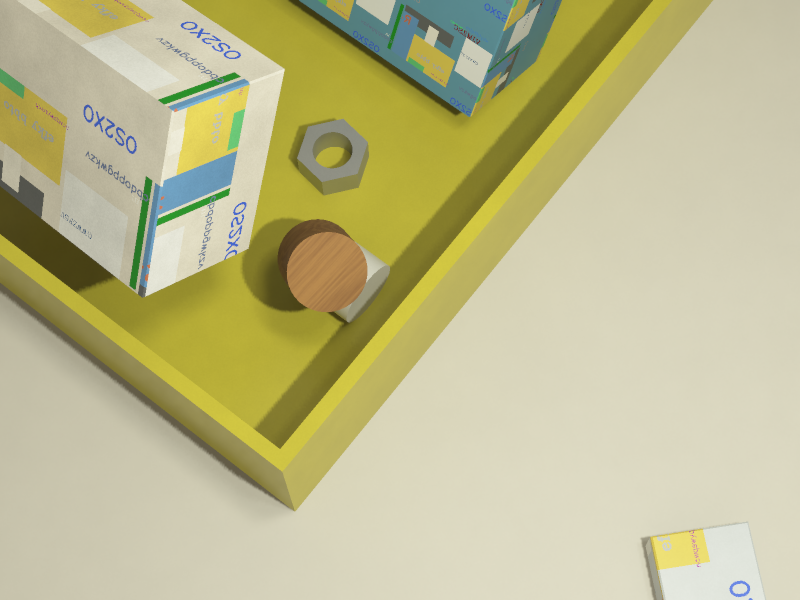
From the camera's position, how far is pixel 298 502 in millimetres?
804

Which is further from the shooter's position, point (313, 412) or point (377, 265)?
point (377, 265)

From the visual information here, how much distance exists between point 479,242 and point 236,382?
0.466 feet

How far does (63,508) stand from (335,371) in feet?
0.48

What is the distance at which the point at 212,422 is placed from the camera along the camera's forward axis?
760mm

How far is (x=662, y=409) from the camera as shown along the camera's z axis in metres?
0.83

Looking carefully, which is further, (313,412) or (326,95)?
(326,95)

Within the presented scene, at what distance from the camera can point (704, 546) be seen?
0.78m

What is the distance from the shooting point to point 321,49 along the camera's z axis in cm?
89.6

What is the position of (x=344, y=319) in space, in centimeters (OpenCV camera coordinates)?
(-2.7, 1.0, 82.7)

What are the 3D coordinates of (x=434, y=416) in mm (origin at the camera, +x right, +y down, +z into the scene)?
(17, 57, 826)

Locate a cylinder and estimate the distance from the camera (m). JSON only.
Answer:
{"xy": [322, 265], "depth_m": 0.774}

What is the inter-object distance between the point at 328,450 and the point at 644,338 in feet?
0.56

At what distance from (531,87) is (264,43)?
14.4 cm

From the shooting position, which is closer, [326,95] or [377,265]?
[377,265]

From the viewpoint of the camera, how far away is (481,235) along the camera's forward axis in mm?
785

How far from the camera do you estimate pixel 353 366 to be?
75.7 cm

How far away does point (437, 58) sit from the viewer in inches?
33.10
